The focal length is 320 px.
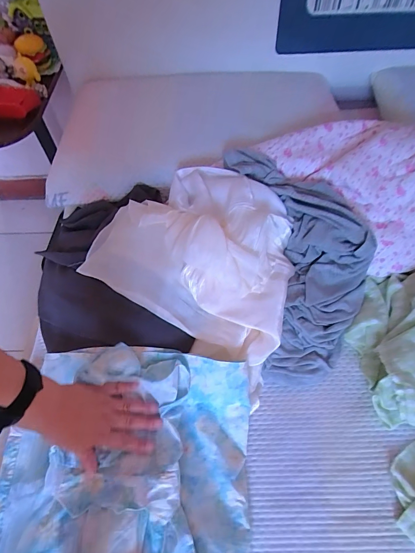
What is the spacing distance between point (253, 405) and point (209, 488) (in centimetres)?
13.7

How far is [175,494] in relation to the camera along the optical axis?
44.4cm

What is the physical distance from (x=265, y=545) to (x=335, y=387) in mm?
254

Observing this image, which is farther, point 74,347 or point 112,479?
point 74,347

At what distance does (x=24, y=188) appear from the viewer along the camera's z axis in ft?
4.888

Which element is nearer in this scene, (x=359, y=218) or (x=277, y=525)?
(x=277, y=525)

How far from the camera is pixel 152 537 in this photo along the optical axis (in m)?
0.425

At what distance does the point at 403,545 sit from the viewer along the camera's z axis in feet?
1.454

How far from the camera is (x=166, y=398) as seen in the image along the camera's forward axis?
508 mm

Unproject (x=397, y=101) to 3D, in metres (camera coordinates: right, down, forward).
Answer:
(0.528, -0.488, 0.895)

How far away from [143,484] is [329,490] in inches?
10.81

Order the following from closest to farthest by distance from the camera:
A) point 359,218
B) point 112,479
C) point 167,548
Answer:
point 167,548 < point 112,479 < point 359,218

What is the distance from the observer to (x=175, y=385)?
20.07 inches

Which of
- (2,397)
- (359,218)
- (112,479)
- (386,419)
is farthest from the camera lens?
(359,218)

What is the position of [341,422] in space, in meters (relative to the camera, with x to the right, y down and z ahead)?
(0.219, 0.239, 0.525)

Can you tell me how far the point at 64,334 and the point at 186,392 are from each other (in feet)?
0.831

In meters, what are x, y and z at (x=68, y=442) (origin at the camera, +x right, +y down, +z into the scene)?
(-0.190, 0.226, 0.438)

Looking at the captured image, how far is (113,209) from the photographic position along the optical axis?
0.694m

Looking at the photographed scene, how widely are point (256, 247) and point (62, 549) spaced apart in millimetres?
498

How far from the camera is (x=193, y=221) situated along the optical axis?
1.857ft

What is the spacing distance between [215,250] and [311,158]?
10.94 inches

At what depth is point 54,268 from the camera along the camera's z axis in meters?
0.651
